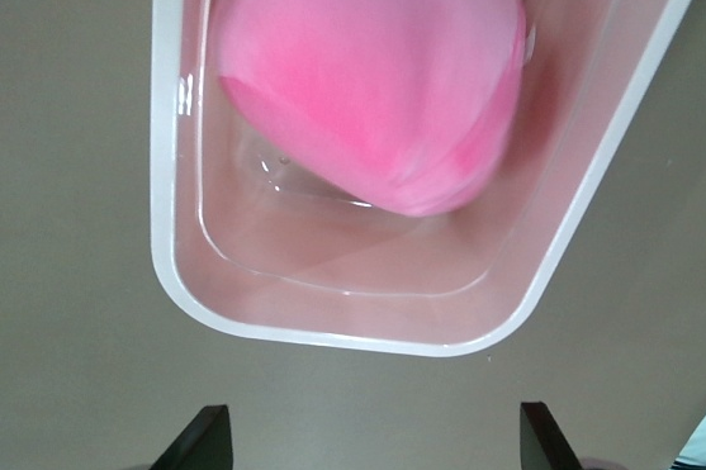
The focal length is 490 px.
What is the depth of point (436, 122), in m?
0.270
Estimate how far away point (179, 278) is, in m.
0.275
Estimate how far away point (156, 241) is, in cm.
26.7
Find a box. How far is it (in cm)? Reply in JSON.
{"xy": [355, 340], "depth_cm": 31.4}
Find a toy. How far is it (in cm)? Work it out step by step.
Position in the image: (368, 67)
Endpoints: (218, 72), (520, 72)
Apparent size = 520 − 218 = 302 px
Physical size ≈ 16.4 cm
Depth = focal length × physical size / apparent size = 490 × 16.4 / 302 = 26.6 cm
